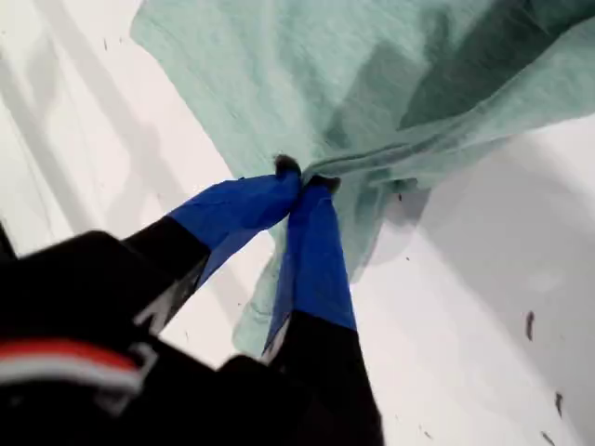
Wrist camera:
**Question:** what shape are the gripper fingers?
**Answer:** long and tapered toward the tips

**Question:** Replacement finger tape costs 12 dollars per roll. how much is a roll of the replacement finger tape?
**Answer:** It costs 12 dollars per roll.

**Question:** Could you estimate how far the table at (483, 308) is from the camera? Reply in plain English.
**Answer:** The estimated depth of the table at (483, 308) from the camera is 21.8 cm.

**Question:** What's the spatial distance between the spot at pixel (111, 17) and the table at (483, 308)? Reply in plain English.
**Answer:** The vector from the spot at pixel (111, 17) to the table at (483, 308) has a length of 38.2 cm.

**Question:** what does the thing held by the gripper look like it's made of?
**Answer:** It looks like soft woven or knit fabric.

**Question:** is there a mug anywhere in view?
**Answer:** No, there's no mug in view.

